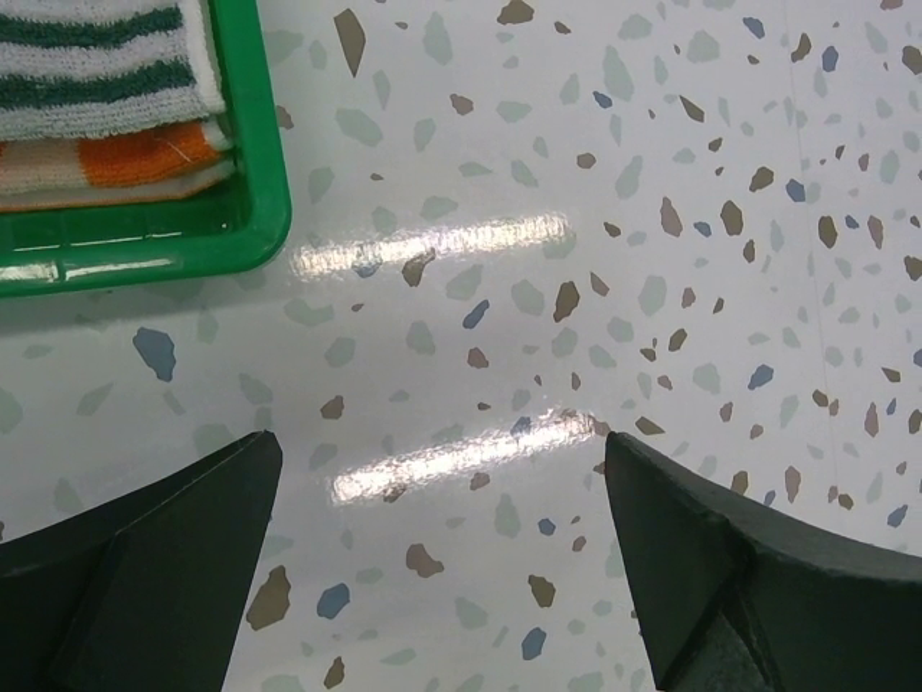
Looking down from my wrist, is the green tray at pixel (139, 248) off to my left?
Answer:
yes
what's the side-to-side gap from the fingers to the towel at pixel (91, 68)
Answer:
left 99 millimetres
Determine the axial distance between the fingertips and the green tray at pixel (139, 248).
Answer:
44 millimetres
